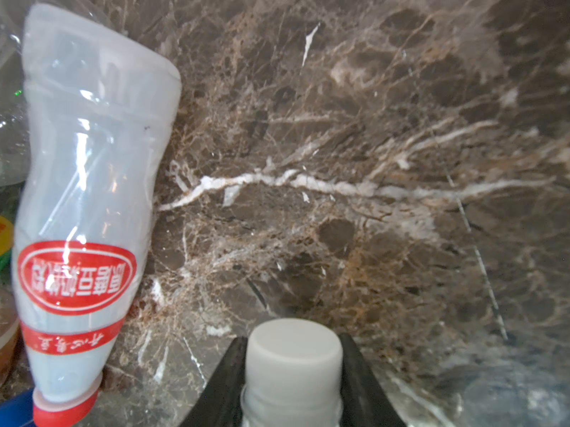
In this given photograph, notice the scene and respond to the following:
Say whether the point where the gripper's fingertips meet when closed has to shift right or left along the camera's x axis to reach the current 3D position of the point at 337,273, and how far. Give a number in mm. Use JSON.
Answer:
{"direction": "right", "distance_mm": 20}

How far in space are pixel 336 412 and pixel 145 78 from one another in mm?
132

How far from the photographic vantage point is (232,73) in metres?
0.127

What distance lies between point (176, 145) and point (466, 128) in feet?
0.468

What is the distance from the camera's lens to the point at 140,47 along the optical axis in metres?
0.093

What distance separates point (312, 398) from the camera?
71mm

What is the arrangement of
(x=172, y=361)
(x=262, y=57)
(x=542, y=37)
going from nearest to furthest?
(x=542, y=37) < (x=262, y=57) < (x=172, y=361)

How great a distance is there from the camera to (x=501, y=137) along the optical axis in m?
0.084

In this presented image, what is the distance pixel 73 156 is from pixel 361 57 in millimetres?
127

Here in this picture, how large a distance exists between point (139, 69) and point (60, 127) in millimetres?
40

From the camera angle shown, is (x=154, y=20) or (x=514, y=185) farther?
(x=154, y=20)

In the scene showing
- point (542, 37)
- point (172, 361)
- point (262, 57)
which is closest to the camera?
point (542, 37)

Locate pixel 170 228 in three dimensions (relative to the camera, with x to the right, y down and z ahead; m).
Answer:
(-0.067, 0.008, 0.143)

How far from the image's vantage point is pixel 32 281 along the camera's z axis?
0.345ft

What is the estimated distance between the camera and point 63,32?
87 mm

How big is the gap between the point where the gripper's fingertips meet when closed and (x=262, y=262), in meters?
0.040

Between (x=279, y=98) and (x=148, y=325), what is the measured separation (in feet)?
0.481

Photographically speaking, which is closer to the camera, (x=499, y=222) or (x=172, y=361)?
(x=499, y=222)

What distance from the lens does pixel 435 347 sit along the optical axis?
9.1 centimetres

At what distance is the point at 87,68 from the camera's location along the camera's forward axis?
0.090 meters

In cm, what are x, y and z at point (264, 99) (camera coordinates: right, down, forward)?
(-1.0, -5.4, 12.0)

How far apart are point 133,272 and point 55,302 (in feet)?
0.099

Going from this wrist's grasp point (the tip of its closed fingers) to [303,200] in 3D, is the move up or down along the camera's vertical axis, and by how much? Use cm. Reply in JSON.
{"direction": "up", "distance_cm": 5.6}

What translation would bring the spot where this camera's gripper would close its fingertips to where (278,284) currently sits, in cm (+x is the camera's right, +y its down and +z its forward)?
(-0.6, -1.8, 2.1)

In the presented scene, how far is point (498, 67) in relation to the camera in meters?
0.084

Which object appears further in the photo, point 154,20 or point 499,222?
point 154,20

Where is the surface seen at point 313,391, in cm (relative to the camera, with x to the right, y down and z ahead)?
(0.9, 4.9, 7.1)
